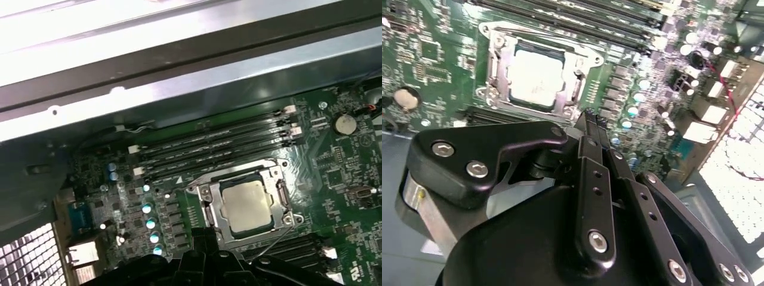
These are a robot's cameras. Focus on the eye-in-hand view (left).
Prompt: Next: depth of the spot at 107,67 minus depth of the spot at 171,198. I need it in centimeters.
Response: -14.2 cm

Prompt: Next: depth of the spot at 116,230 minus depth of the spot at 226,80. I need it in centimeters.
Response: 14.7 cm

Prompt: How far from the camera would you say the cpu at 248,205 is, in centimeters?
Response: 22.1 cm

